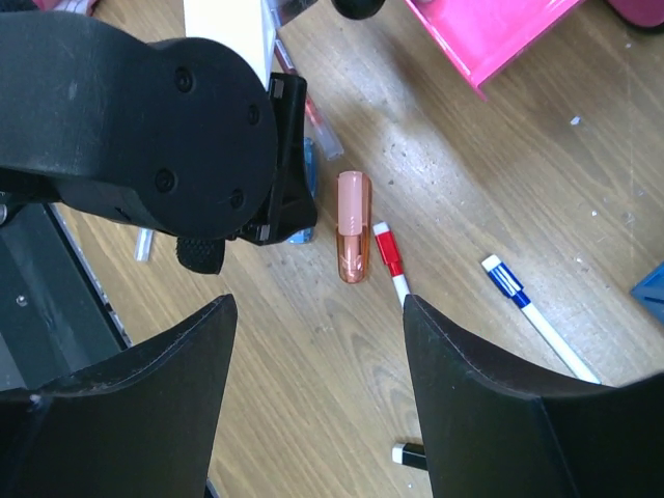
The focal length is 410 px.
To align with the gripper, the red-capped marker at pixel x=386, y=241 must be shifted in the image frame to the left.
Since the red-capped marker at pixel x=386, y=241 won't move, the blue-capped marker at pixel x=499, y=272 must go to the left in the image to meet it.
